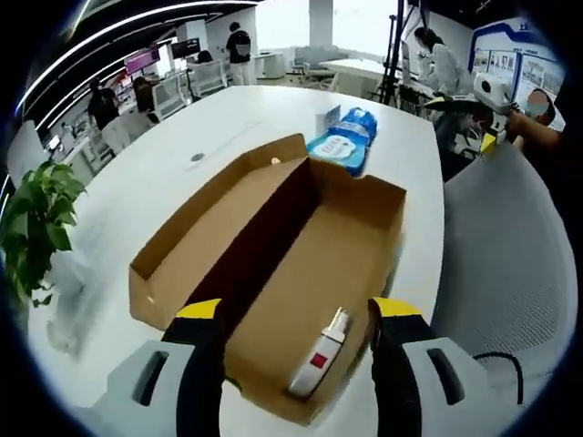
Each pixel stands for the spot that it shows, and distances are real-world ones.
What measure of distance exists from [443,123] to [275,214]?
1.762m

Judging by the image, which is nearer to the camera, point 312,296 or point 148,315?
point 148,315

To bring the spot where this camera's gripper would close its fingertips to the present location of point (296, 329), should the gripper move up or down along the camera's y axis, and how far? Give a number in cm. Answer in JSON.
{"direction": "down", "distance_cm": 8.9}

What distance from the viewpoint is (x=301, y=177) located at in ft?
0.907

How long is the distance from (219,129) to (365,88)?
2.801 metres

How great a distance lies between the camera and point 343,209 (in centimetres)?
31.3

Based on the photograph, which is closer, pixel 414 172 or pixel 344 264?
pixel 344 264

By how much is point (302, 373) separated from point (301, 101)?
0.819m

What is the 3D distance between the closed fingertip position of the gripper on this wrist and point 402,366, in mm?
87

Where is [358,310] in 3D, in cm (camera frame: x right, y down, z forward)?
(7.6, 11.9, 21.5)

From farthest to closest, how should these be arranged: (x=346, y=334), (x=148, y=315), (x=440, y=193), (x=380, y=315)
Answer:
(x=440, y=193), (x=346, y=334), (x=148, y=315), (x=380, y=315)

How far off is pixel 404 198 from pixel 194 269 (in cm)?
26.9

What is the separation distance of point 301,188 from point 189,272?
19.4cm

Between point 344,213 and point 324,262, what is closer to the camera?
point 324,262

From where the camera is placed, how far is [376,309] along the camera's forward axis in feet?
0.304

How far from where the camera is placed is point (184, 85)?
8.455 ft

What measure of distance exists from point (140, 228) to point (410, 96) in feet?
8.217

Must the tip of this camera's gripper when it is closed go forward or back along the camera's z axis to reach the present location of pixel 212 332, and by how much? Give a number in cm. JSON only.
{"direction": "back", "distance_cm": 5.3}

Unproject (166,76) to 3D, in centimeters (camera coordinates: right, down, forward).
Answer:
(-283.0, -299.6, 254.2)

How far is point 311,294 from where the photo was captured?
23.8 cm

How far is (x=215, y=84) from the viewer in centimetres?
244.6

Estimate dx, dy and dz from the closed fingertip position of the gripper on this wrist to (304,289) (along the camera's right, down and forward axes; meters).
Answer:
(0.011, 0.045, 0.119)

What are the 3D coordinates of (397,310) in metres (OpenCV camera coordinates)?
(0.055, 0.052, 0.087)

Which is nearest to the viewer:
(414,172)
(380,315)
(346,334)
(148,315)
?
(380,315)

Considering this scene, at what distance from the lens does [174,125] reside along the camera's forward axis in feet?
2.099

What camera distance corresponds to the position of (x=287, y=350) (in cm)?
19.3

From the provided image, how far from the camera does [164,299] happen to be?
16.4cm
